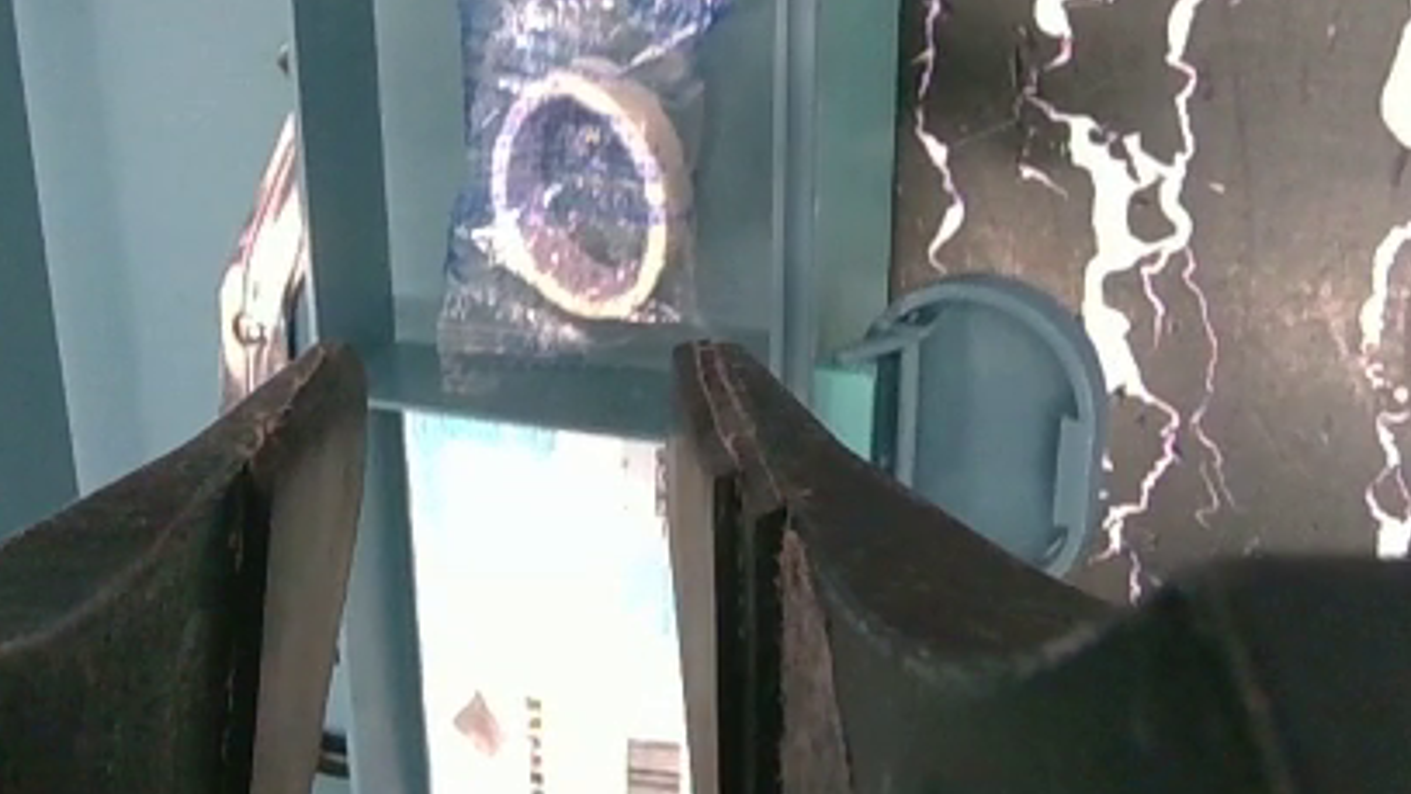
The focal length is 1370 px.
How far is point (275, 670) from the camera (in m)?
0.096
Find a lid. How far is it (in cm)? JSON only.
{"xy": [989, 424], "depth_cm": 19.6}
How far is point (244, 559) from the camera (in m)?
0.090
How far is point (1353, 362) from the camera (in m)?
0.283
